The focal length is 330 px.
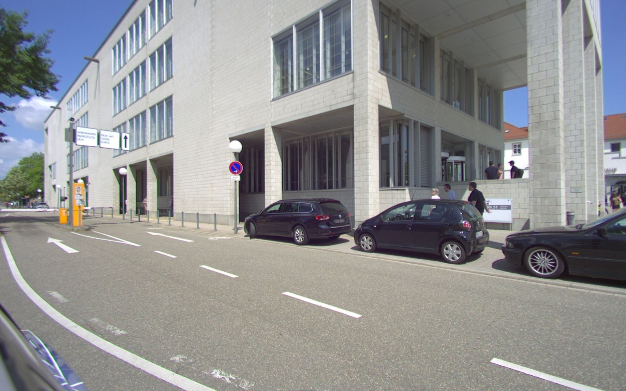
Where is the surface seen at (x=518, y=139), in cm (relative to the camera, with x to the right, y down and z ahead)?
(3524, -894, 5449)

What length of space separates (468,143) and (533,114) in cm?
1218

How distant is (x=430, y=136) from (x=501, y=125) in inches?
438

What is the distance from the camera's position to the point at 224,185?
60.1ft

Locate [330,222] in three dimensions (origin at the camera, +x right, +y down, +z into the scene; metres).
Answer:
(0.71, 0.85, 10.24)

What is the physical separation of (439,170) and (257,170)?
36.9 ft

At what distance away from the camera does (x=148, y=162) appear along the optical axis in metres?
26.9

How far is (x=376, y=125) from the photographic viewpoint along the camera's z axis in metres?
11.8

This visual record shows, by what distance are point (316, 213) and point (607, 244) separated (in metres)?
6.88

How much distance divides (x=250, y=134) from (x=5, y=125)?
20212 mm

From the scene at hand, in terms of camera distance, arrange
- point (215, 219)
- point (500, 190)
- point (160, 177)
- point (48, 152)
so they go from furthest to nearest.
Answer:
point (48, 152)
point (160, 177)
point (215, 219)
point (500, 190)

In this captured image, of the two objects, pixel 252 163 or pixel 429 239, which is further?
pixel 252 163

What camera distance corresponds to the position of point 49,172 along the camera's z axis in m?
69.1

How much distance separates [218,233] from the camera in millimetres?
14744

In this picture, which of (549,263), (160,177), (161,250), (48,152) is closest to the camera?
(549,263)

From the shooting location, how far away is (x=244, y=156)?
915 inches

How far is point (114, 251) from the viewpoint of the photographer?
980cm

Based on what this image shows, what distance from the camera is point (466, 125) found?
1825 cm

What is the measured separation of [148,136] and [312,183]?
17.2 m

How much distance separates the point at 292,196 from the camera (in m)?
18.2

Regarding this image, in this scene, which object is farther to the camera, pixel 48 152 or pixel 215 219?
pixel 48 152

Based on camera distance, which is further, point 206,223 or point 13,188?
point 13,188

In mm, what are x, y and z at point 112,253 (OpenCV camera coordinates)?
(-5580, 1632, 9290)
